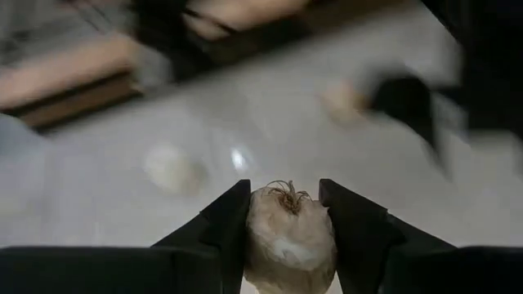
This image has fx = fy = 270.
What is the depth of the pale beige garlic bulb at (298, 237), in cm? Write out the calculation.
Physical span ≈ 2.7 cm
Edge pixels: (247, 237), (334, 237)
Span in the image = 334 - 247 = 87 px
Depth = focal length × physical span / span in the image = 270 × 2.7 / 87 = 8.4 cm
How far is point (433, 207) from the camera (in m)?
0.261
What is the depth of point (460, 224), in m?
0.251
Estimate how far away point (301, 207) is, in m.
0.088
